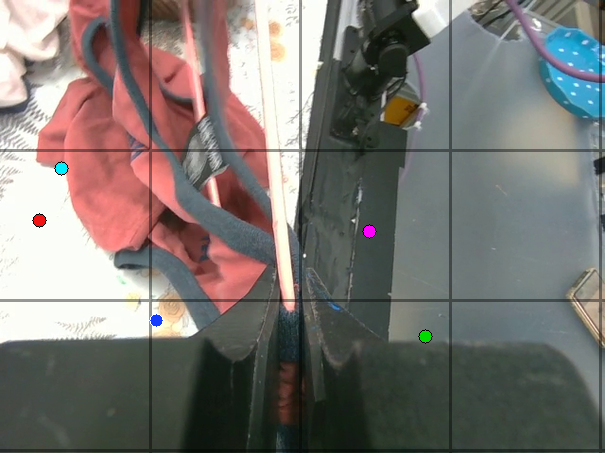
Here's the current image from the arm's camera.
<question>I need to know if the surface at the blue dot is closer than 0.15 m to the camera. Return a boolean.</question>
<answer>false</answer>
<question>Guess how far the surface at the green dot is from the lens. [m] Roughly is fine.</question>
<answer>0.45 m</answer>
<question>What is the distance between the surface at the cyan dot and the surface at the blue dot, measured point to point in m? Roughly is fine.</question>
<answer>0.19 m</answer>
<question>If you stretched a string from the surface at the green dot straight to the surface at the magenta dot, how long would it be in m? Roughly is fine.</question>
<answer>0.15 m</answer>
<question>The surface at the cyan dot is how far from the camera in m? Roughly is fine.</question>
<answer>0.39 m</answer>
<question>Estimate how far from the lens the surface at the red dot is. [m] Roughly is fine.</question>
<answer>0.36 m</answer>
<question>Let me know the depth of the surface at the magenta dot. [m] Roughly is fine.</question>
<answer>0.47 m</answer>
